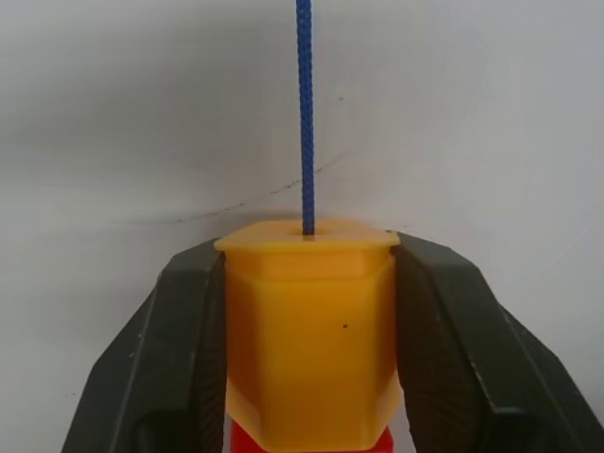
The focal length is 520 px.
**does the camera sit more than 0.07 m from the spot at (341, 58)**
yes

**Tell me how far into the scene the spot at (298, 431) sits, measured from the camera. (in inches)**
around 3.4 in

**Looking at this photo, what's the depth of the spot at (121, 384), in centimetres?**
around 6.1 cm

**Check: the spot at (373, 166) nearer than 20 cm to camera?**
yes

